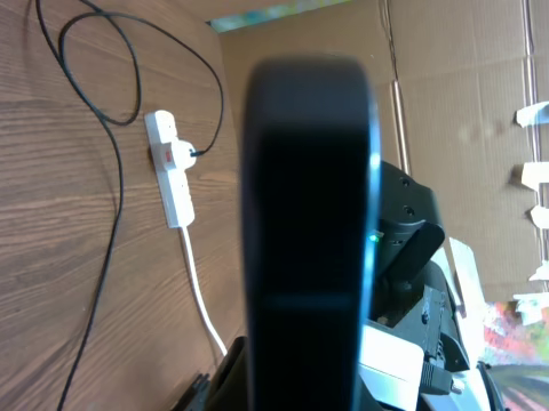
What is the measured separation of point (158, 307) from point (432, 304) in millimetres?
494

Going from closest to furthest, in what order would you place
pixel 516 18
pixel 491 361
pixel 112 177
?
1. pixel 112 177
2. pixel 516 18
3. pixel 491 361

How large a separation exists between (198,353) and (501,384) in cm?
81.3

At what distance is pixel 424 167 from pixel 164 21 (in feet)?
2.229

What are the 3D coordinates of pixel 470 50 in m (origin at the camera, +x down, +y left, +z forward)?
(-0.371, -0.468, 0.849)

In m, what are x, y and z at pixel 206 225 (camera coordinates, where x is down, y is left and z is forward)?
(0.043, 0.144, 0.813)

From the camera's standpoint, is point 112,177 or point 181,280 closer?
point 112,177

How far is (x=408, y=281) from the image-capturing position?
0.236 m

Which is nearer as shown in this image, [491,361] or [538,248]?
[538,248]

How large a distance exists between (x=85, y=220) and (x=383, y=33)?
795 millimetres

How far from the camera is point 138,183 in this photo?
621 millimetres

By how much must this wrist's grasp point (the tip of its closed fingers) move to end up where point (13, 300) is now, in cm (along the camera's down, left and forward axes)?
(6.5, 27.6, 30.8)

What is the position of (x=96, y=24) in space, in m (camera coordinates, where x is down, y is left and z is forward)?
(-0.271, 0.265, 0.573)

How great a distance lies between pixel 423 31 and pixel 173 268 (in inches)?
31.11

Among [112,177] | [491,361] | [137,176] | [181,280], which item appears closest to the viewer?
[112,177]

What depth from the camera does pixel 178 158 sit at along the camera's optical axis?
64.2 cm

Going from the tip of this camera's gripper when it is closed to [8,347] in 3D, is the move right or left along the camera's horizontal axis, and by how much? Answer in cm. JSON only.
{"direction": "left", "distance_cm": 27.3}

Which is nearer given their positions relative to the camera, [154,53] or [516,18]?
[154,53]

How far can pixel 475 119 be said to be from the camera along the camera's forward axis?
2.838ft

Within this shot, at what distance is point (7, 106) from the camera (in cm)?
42.5

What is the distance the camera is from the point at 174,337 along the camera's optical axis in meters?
0.651

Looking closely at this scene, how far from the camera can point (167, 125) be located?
67.1 centimetres

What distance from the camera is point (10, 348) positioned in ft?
1.293

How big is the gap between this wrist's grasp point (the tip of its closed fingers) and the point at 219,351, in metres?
0.755

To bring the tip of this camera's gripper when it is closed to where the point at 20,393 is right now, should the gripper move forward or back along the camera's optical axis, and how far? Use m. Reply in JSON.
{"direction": "forward", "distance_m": 0.301}

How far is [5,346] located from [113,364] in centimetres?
15.7

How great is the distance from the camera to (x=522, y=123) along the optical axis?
2.742 feet
